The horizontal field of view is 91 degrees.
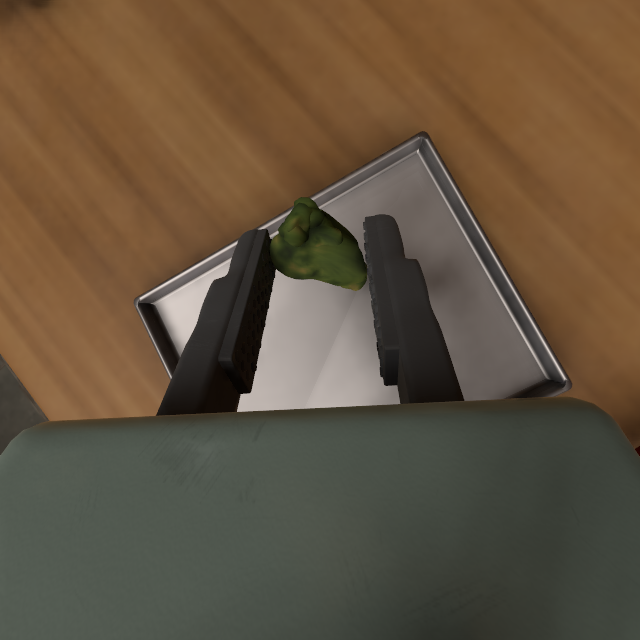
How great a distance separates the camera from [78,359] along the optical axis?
216mm

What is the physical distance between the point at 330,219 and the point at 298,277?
0.078ft

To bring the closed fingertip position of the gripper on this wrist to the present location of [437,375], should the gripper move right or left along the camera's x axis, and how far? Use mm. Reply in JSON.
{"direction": "right", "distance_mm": 23}

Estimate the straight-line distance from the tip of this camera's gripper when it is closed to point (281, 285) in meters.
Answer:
0.07

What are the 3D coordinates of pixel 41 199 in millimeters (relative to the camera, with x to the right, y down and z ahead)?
(-196, -85, 221)

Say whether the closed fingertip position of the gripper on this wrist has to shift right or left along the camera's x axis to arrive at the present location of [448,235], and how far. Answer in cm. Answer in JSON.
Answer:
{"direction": "right", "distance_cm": 7.5}

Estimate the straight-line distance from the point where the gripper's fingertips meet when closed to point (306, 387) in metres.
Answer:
0.10

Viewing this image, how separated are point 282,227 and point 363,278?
0.03 metres

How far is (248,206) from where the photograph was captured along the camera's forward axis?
0.663 feet

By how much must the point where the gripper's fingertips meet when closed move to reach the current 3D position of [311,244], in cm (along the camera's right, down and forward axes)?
(-0.3, 1.4, -2.2)

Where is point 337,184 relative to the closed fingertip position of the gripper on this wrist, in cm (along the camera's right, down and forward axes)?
(1.0, -3.7, 5.0)

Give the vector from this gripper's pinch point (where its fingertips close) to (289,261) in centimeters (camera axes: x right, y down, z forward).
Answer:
(-1.0, 2.0, -1.9)

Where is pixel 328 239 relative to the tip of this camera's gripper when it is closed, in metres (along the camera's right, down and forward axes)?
(0.003, 0.013, -0.023)

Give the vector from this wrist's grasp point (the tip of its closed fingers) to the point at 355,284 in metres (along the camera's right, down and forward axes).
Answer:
(0.014, 0.027, -0.011)

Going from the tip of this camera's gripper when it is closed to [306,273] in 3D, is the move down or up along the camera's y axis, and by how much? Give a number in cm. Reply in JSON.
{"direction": "down", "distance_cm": 2.3}

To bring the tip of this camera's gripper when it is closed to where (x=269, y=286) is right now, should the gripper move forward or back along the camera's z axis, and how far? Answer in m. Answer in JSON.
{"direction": "back", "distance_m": 0.019}

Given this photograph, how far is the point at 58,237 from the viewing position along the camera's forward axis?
0.22m

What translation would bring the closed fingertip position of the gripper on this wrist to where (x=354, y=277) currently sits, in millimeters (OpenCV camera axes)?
(13, 25, -15)

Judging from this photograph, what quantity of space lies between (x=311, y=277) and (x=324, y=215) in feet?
0.07

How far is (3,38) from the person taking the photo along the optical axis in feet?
0.74
